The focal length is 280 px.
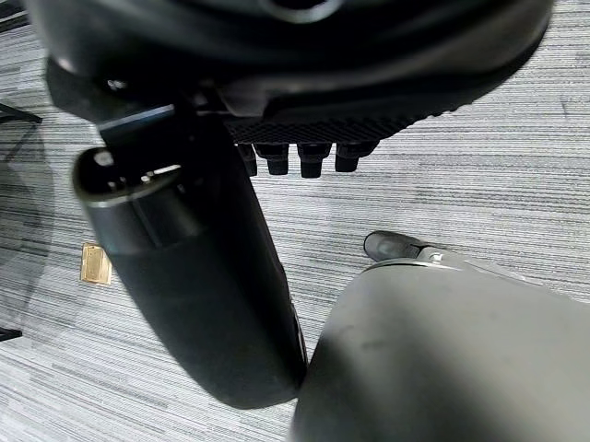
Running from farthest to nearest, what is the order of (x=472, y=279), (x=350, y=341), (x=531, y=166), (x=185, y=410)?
(x=185, y=410) → (x=531, y=166) → (x=472, y=279) → (x=350, y=341)

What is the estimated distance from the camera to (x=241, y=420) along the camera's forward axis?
66.9 cm

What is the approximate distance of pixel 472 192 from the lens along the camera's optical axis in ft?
1.82

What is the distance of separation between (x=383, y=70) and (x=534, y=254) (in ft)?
2.13

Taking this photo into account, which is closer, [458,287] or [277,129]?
[277,129]

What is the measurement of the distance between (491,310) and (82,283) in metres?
1.05

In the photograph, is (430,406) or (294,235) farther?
(294,235)

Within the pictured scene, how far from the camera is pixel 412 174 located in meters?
0.59

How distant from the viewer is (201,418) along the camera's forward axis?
2.306 feet

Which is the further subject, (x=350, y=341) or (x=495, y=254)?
(x=495, y=254)

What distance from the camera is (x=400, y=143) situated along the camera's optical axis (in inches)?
23.48

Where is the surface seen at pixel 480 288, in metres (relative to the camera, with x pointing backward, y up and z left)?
(-0.109, -0.023, -0.073)

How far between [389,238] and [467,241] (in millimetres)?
148

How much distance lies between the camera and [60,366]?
869mm

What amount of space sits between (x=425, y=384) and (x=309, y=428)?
3.5cm

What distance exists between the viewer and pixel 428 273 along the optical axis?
0.11m

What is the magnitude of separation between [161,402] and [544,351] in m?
0.89

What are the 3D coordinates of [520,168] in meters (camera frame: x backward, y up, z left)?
(-0.533, 0.117, -0.435)

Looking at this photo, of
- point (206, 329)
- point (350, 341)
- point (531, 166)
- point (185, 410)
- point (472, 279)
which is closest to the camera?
point (206, 329)

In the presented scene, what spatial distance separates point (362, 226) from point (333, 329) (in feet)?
1.74

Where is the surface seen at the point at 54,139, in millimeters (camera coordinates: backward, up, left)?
(-926, 301, 795)

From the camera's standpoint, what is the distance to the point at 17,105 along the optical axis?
3.298 ft

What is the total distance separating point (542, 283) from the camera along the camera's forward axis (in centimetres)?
52.1
